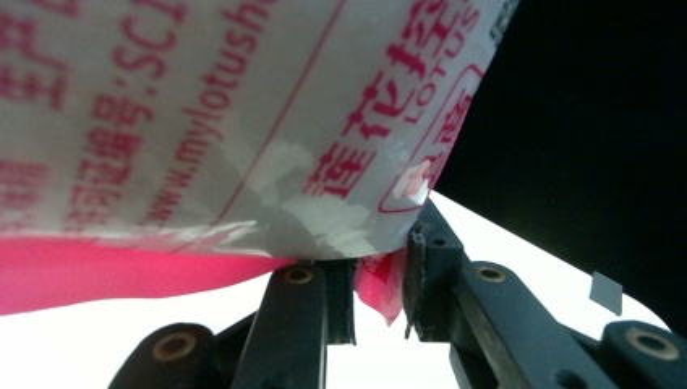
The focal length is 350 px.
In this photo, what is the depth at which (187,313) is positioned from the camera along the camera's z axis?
0.504ft

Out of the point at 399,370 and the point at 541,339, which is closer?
the point at 541,339

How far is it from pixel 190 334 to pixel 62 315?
4.89 inches

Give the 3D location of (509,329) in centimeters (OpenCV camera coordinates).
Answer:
(2.7, 2.2, 5.6)

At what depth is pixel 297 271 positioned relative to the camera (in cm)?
7.4

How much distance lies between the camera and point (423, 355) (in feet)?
0.551

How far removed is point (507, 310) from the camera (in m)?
0.061

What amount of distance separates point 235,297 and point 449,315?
12.2 centimetres

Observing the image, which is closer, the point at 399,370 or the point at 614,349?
the point at 614,349

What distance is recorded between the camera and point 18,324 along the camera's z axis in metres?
0.135

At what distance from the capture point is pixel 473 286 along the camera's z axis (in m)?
0.067

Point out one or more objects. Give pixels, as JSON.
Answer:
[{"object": "packet", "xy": [243, 122]}]

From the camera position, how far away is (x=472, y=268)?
74 millimetres

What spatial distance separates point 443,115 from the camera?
0.203 ft

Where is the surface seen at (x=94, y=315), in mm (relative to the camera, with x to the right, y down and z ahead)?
(-104, 50, 146)

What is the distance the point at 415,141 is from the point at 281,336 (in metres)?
0.040
